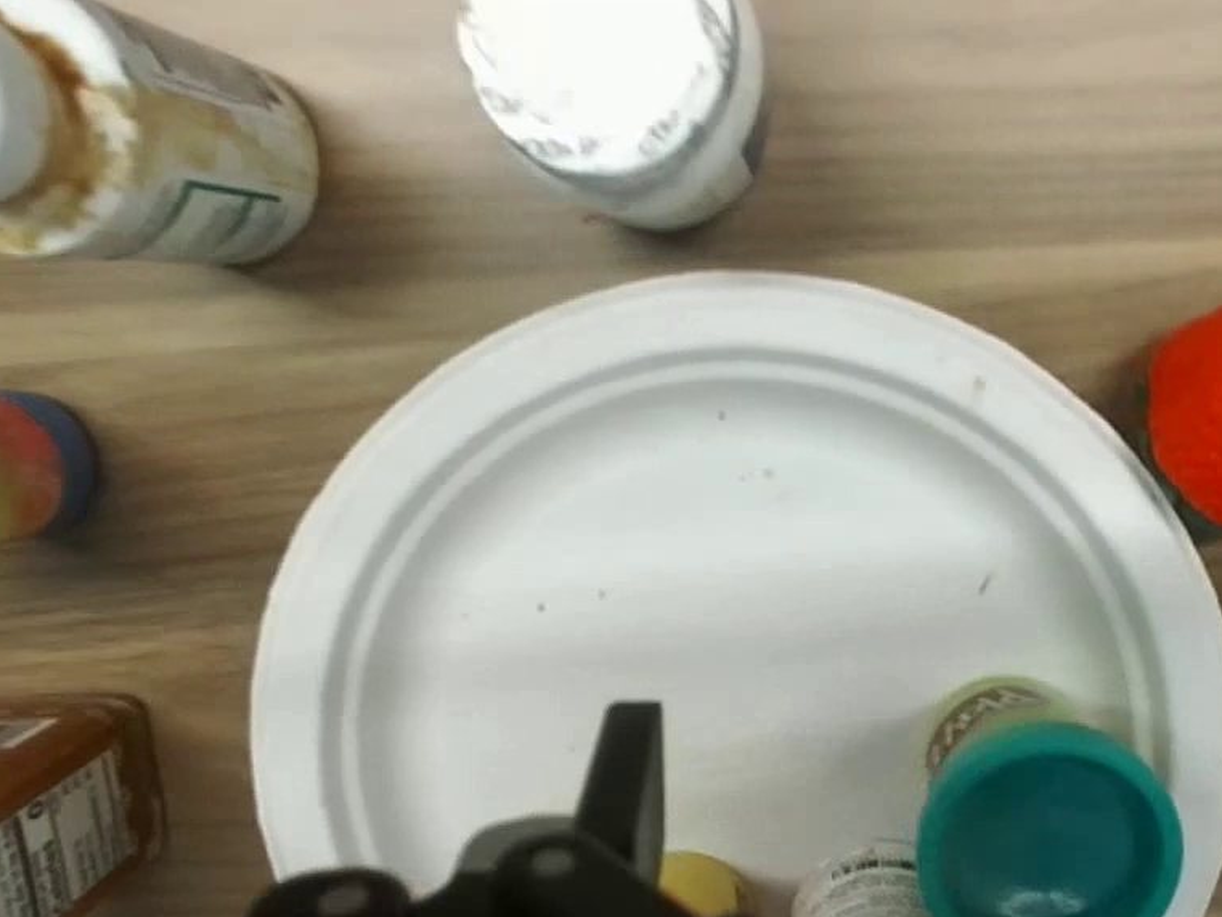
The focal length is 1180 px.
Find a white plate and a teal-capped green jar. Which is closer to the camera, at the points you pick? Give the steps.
White plate: pixel (736, 500), depth ≈ 26.5 cm
Teal-capped green jar: pixel (1050, 829), depth ≈ 23.1 cm
Depths: 23.1 < 26.5
Closer to the camera: teal-capped green jar
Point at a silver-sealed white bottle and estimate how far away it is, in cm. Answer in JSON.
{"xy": [615, 79], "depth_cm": 16.8}
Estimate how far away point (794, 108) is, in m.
0.25
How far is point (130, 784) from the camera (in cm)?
27.6
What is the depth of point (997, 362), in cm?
24.0
